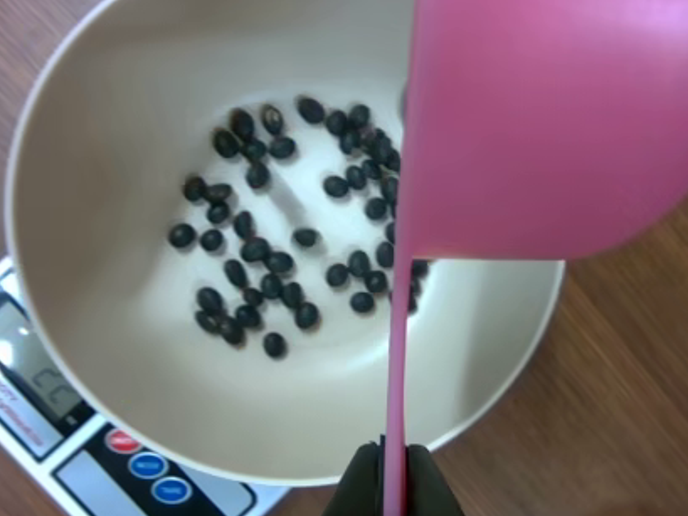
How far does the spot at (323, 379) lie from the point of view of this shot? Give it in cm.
Estimated at 21.7 cm.
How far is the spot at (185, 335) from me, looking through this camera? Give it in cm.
That's 21.4 cm.
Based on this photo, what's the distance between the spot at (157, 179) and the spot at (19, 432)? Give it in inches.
About 4.7 in.
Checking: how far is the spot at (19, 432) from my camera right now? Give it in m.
The depth is 0.233 m.
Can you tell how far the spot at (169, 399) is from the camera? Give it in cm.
18.1 cm.
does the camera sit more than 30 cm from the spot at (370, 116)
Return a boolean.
false
